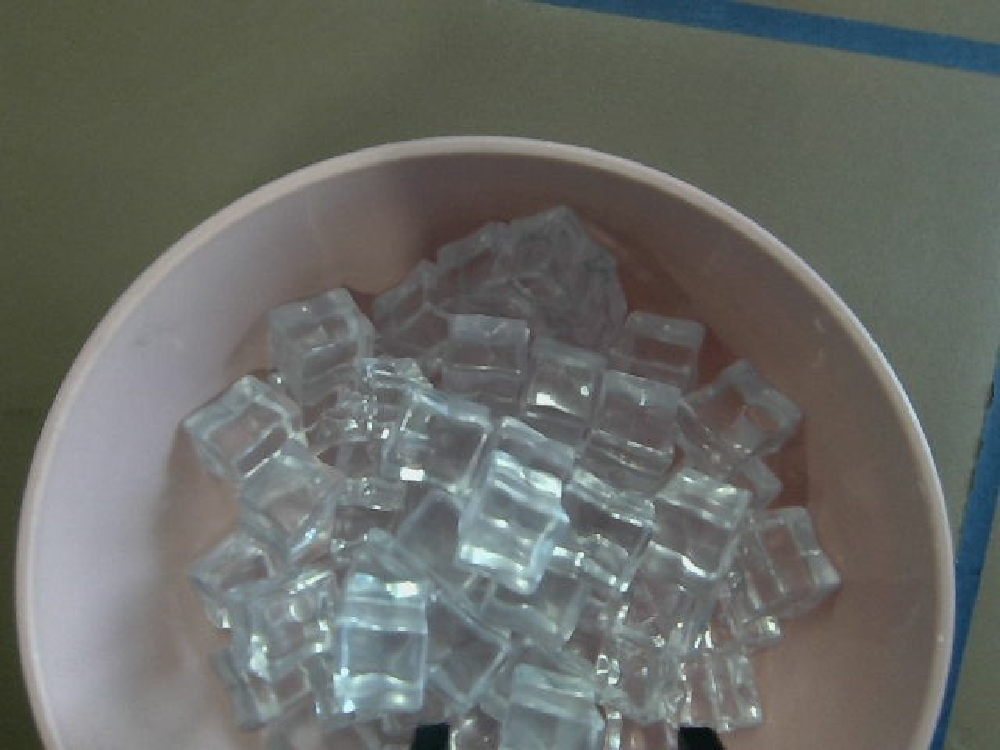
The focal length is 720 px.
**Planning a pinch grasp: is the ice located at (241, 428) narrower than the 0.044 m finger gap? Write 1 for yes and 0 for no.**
1

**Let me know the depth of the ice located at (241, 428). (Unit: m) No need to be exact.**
about 0.20 m

